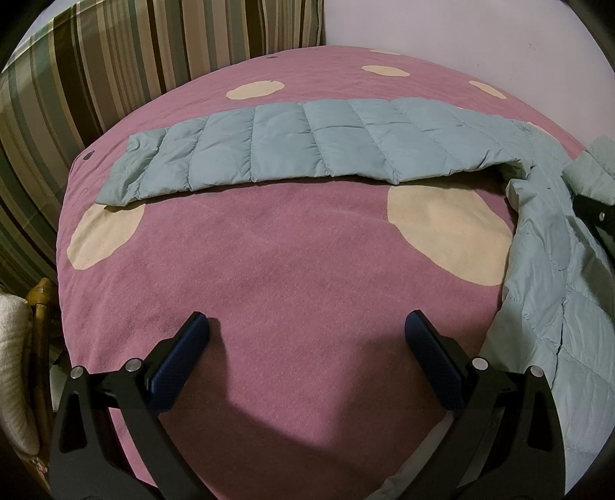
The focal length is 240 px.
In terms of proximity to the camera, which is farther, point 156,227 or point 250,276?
point 156,227

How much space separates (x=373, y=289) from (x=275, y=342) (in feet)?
0.176

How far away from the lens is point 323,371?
3.66 inches

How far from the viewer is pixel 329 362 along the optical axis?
0.095 metres

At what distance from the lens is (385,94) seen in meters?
0.288

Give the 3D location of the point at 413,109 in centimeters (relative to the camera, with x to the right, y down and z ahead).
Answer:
(11.9, -16.5, 21.8)

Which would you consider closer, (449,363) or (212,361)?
(449,363)

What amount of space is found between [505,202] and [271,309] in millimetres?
207

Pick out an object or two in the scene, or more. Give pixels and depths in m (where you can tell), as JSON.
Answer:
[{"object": "striped curtain", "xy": [115, 58]}, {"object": "wicker chair", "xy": [40, 308]}, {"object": "pink bedspread", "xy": [288, 250], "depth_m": 0.130}]

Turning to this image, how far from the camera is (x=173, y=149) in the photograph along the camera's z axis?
185 mm

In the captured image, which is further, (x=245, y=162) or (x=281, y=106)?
(x=281, y=106)

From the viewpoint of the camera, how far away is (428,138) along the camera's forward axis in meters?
0.180

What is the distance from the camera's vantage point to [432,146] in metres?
0.170

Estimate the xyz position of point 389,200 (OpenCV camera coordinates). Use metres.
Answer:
(0.054, -0.035, 0.150)

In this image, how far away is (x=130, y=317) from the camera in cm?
10.3

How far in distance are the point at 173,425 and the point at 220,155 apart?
0.612 ft

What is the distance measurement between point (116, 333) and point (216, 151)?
0.156 meters

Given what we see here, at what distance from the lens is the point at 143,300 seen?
11.1cm
